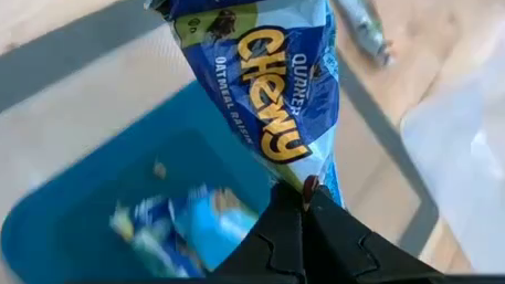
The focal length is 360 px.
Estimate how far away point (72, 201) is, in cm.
19.4
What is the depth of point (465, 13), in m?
0.445
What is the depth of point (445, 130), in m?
0.368
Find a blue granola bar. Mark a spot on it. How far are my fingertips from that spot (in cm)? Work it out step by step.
Where the fingertips would meet: pixel (294, 197), depth: about 11.0 cm
Blue granola bar: pixel (256, 76), depth: about 8.9 cm
Forward = object depth - fingertip depth = 8.9 - 11.0 = -2.1 cm
Right of the fingertips: about -1.1 cm
Down from the fingertips: about -3.3 cm
Total distance = sqrt(forward^2 + right^2 + down^2) = sqrt((-2.1)^2 + (-1.1)^2 + (-3.3)^2) = 4.1 cm
